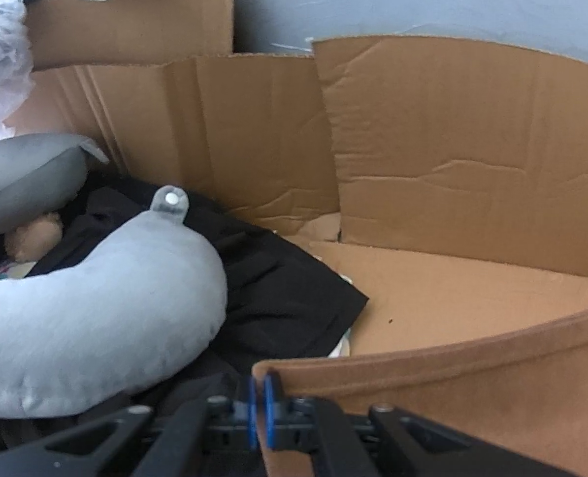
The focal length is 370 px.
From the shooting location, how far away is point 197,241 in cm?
26.8

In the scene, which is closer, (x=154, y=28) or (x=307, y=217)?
(x=154, y=28)

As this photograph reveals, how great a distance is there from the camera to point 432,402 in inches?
6.34

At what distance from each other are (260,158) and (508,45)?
0.253m

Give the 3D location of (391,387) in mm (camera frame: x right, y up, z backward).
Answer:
(49, -70, -160)

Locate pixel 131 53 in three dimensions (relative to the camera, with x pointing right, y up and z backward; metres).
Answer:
(-0.132, 0.165, -0.261)

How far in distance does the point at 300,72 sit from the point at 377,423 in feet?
0.876

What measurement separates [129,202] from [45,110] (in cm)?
14.5

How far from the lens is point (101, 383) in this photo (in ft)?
0.546

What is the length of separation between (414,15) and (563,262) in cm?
27.7

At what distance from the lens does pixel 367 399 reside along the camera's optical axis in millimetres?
158

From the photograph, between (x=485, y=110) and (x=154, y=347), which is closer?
(x=154, y=347)

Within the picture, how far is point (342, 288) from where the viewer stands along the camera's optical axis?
1.082 feet

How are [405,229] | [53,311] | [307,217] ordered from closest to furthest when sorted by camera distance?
[53,311] → [405,229] → [307,217]

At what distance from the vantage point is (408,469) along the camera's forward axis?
62 millimetres

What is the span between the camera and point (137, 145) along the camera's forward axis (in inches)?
13.10

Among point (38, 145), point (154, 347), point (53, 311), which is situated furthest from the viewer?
point (38, 145)

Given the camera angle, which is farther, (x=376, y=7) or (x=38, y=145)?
(x=38, y=145)

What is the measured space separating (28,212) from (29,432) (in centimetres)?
19.4

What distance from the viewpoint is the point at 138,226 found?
254 mm

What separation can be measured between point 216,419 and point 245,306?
19.1 cm

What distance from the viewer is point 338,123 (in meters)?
0.309

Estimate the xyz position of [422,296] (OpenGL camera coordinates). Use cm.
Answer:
(12.9, -5.5, -34.3)
